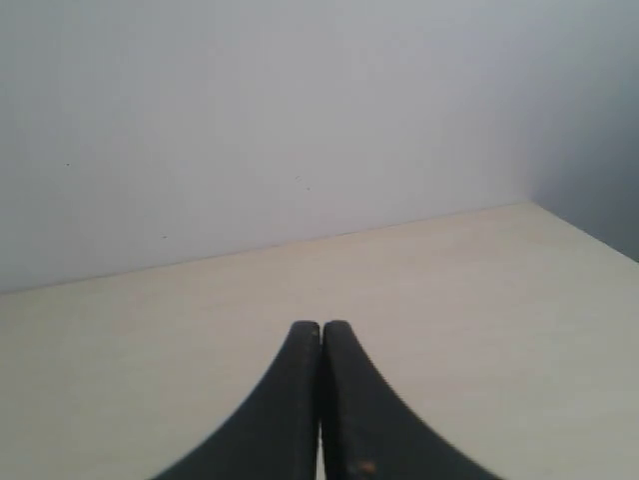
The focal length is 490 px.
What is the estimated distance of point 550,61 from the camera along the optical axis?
659 millimetres

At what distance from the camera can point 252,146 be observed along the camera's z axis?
2.116 ft

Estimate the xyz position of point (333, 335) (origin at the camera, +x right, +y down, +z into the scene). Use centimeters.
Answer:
(0.3, 2.5, 10.7)

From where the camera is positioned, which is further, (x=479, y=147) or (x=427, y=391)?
(x=479, y=147)

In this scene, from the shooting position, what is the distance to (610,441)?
0.357m

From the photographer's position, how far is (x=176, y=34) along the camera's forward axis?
0.565 metres

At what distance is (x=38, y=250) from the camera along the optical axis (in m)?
0.663

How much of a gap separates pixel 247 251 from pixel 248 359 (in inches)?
9.77

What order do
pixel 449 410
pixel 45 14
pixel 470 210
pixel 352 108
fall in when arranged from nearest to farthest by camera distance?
pixel 449 410, pixel 45 14, pixel 352 108, pixel 470 210

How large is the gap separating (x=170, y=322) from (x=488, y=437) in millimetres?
354

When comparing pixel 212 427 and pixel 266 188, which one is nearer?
pixel 212 427

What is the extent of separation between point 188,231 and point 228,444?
2.107ft

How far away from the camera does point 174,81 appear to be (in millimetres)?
590

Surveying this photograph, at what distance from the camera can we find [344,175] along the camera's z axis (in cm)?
68.7

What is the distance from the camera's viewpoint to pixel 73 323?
0.582 meters

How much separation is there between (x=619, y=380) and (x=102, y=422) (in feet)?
1.430

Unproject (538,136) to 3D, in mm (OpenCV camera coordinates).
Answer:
(317, -121, 712)

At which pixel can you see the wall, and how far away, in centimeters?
(579, 120), 71.1 centimeters
